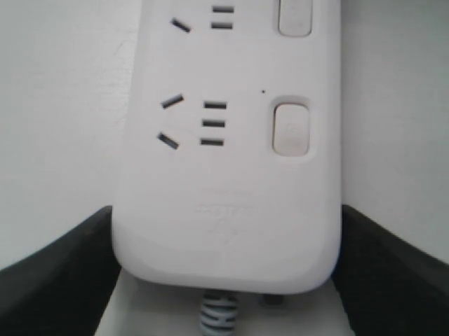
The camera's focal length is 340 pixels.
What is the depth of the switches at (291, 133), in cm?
10.9
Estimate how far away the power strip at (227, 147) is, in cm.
10.8
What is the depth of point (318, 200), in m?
0.104
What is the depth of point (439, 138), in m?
0.140
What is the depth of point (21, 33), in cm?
15.7
